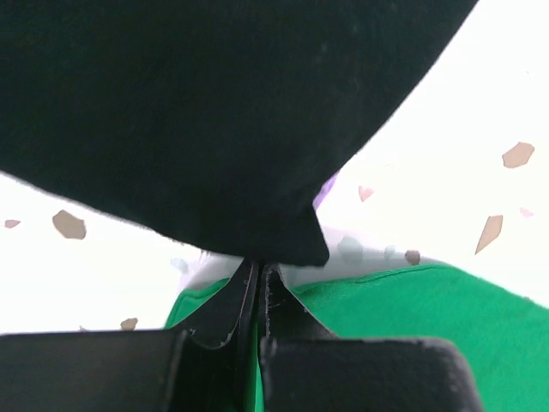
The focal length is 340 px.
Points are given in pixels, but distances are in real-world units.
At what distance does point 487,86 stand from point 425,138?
0.137ft

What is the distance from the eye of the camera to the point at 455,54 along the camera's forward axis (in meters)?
0.170

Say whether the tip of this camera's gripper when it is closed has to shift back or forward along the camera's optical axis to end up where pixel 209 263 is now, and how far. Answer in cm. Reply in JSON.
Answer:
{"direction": "forward", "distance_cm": 3.7}

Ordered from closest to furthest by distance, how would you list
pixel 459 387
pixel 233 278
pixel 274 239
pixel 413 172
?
pixel 459 387
pixel 233 278
pixel 274 239
pixel 413 172

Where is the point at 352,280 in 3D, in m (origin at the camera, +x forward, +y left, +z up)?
(0.189, -0.041, -0.040)

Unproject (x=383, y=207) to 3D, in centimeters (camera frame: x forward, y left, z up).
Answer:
(18.3, -5.7, 0.1)

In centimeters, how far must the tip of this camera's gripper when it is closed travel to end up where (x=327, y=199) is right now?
5.5

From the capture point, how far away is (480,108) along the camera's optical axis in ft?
0.576

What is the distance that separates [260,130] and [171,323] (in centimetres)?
12.9

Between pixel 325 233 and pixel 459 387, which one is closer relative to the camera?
pixel 459 387

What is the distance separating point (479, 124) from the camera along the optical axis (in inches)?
6.97

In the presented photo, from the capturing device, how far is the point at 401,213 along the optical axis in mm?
184

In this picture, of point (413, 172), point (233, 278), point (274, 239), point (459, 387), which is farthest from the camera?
point (413, 172)

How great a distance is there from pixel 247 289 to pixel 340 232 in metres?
0.093

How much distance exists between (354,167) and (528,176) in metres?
0.098

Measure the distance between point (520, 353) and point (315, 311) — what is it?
125 millimetres

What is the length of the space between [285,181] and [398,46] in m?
0.062

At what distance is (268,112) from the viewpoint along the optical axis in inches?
4.39

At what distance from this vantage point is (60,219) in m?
0.177

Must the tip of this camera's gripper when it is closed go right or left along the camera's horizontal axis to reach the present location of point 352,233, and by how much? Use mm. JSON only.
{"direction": "right", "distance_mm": 48}

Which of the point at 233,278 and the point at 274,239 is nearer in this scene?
the point at 233,278

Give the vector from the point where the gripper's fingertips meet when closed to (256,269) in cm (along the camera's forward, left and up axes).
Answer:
(-2.3, 0.1, 0.2)

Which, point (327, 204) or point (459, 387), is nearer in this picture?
point (459, 387)

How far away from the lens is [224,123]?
110 millimetres

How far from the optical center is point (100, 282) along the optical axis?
7.26 inches

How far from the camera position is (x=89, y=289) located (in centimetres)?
18.5

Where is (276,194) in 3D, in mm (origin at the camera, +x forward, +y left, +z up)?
(129, 1, 5)
